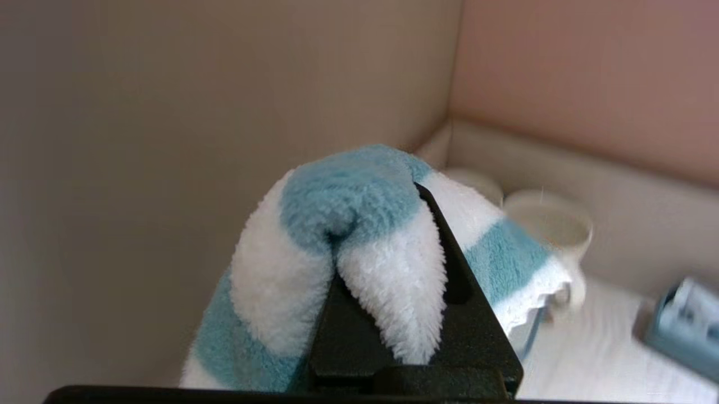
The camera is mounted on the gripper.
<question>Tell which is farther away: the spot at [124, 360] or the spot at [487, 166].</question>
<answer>the spot at [487, 166]</answer>
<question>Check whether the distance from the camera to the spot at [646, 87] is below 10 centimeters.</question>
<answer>no</answer>
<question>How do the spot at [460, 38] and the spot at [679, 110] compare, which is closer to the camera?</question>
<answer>the spot at [679, 110]</answer>
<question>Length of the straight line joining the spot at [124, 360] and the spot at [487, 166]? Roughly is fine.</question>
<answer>40 centimeters</answer>
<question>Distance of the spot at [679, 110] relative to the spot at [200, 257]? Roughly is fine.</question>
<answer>41 centimeters</answer>
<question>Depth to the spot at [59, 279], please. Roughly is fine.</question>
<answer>15 centimeters</answer>
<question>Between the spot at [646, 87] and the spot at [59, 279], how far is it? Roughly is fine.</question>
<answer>45 centimeters</answer>
